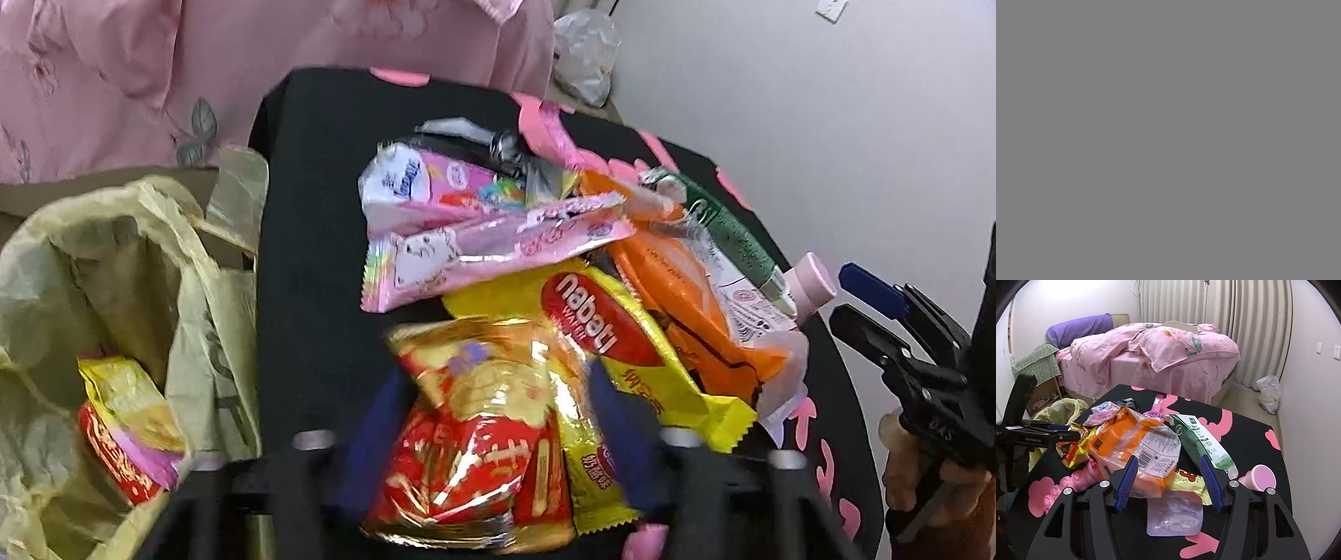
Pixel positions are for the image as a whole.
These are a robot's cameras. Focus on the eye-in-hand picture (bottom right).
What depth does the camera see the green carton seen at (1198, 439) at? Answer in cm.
approx. 21.2 centimetres
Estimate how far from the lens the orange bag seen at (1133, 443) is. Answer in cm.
approx. 19.6 centimetres
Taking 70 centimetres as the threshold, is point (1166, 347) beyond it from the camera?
no
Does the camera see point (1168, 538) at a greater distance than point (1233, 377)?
no
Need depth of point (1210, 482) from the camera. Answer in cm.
approx. 8.7 centimetres
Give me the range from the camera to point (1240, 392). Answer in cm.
approx. 163.0 centimetres
